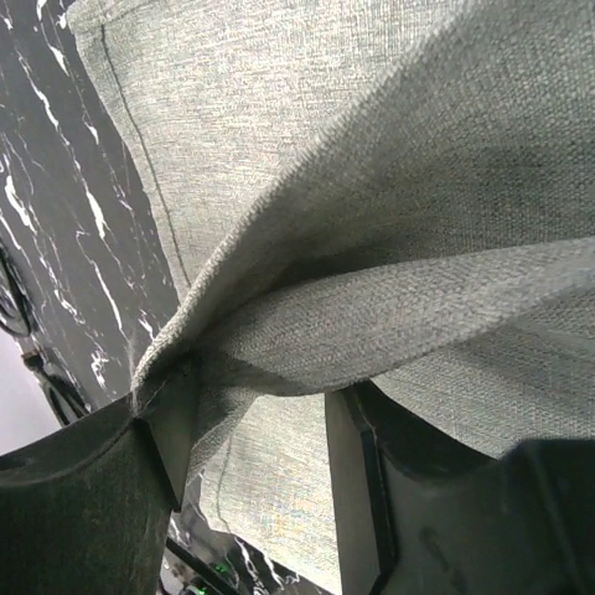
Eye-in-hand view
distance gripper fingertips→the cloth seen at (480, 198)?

72 millimetres

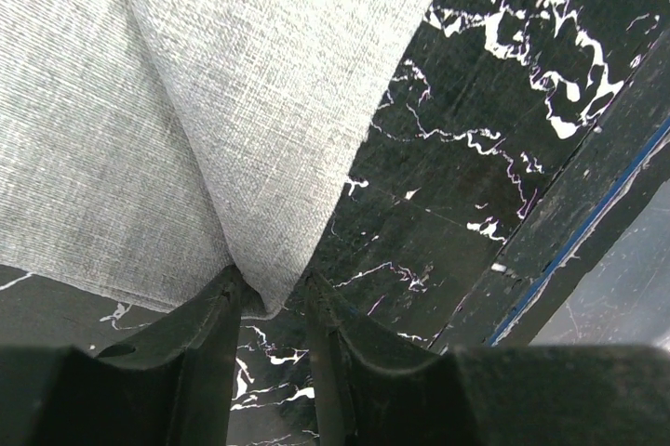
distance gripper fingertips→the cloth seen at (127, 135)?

69 millimetres

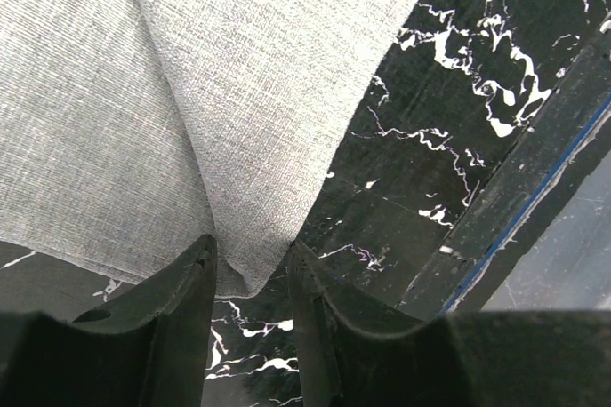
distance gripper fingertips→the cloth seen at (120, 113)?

66 millimetres

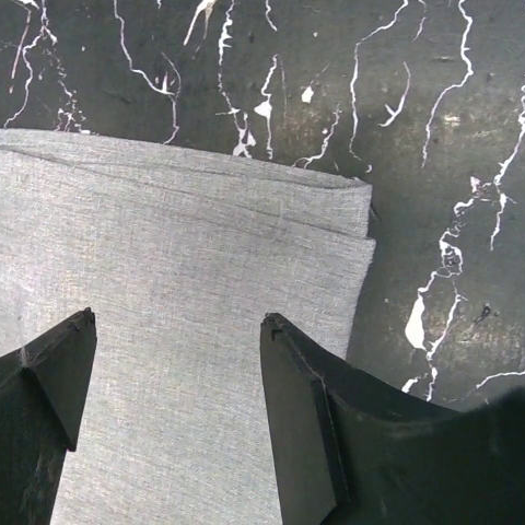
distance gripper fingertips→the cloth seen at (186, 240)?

108 millimetres

